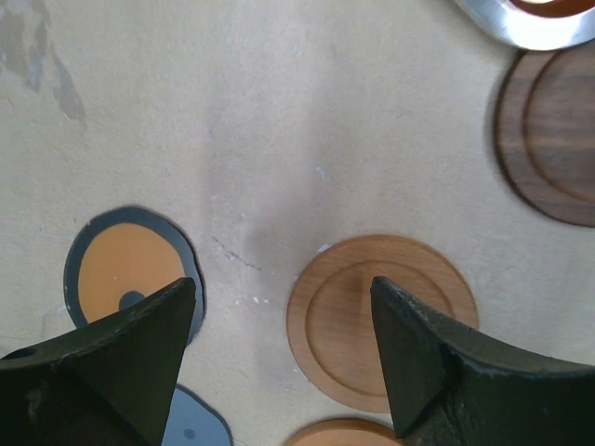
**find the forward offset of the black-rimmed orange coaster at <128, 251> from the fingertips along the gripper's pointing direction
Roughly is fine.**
About 4 centimeters along the axis.

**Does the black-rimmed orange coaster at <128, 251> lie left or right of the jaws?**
For the black-rimmed orange coaster at <128, 251>, it's left.

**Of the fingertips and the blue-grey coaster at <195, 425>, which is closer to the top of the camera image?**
The fingertips are nearer the top of the camera image than the blue-grey coaster at <195, 425>.

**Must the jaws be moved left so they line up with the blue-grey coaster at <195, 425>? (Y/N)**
Y

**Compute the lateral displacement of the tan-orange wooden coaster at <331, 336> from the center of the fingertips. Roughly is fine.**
2 centimeters to the right, roughly.

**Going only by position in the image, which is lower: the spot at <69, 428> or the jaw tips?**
The spot at <69, 428> is lower in the image.

